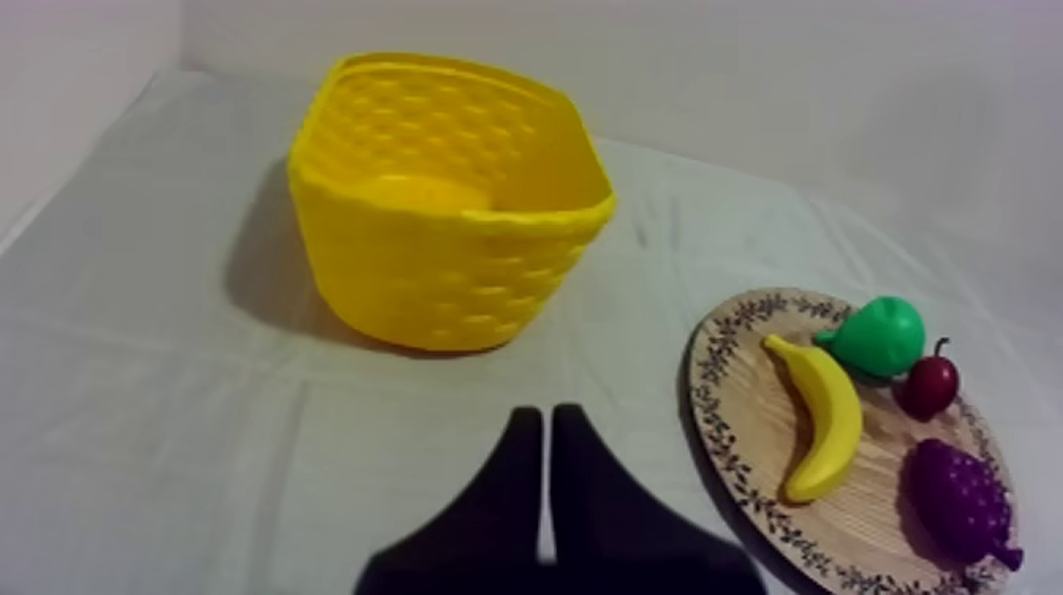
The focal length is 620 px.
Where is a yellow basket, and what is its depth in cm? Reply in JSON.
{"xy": [445, 250], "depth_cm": 31.2}
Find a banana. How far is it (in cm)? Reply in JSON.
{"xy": [821, 378], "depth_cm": 40.6}
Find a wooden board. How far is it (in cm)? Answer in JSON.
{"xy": [850, 538], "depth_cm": 33.3}
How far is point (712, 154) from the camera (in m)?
0.721
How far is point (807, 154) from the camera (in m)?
0.724
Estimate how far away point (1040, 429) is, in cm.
48.5
